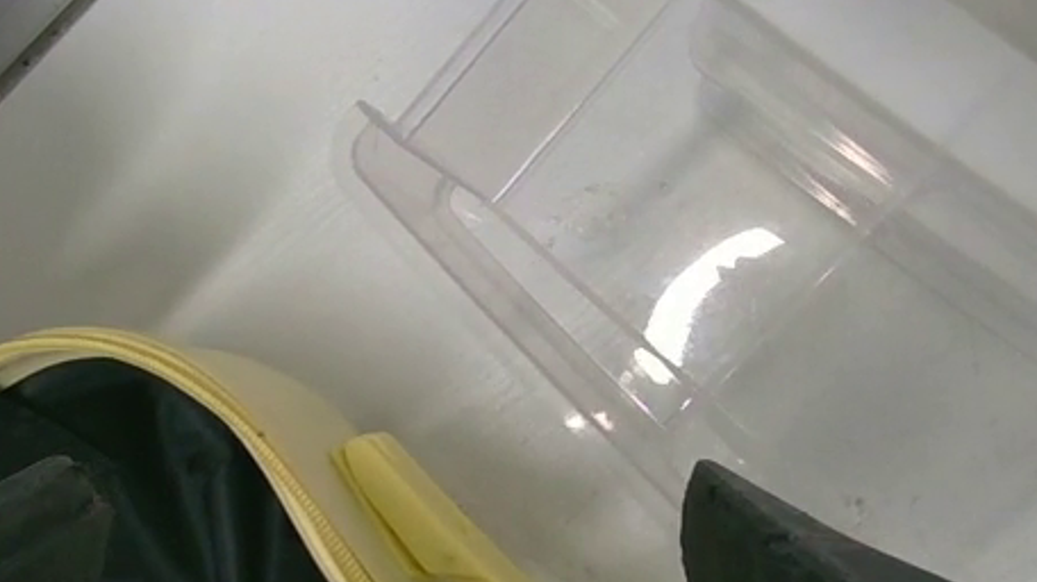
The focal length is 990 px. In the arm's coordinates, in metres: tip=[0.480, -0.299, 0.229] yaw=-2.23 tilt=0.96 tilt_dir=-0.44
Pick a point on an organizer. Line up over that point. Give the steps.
Organizer: pixel (878, 169)
Spot straight below the gripper: (581, 440)
Offset right in the picture ≈ 0.098 m
Offset up in the picture ≈ 0.090 m
Picture right, in the arm's axes = (cos(yaw), sin(yaw)) = (cos(-2.23), sin(-2.23)) = (-0.612, -0.790)
Picture up, in the arm's axes = (-sin(yaw), cos(yaw)) = (0.790, -0.612)
Move = offset right · picture right + offset up · picture up = 0.098 · (-0.612, -0.790) + 0.090 · (0.790, -0.612) = (0.011, -0.133) m
New position = tip + move = (0.480, -0.299) + (0.011, -0.133) = (0.491, -0.432) m
Length of the move = √(0.011² + (-0.133)²) = 0.133 m
Lined up already (within 0.02 m)? 0.133 ≥ 0.02, so no
